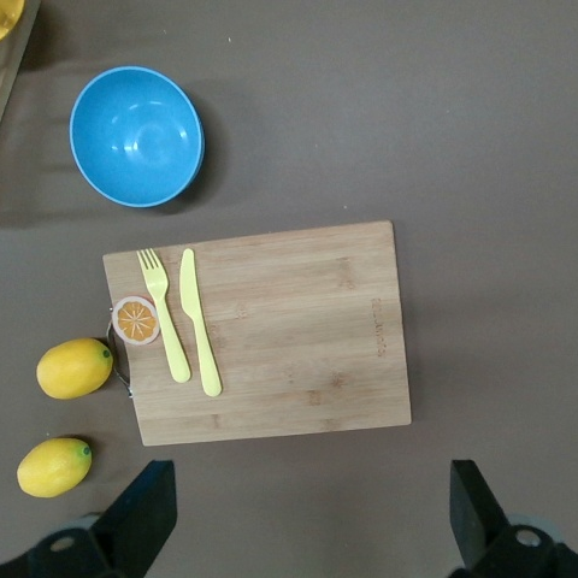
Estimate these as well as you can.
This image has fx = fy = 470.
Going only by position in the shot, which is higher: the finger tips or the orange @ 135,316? the orange @ 135,316
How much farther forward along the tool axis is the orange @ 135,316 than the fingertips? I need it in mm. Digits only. 373
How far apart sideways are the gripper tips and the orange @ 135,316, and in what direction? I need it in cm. left: 23.0
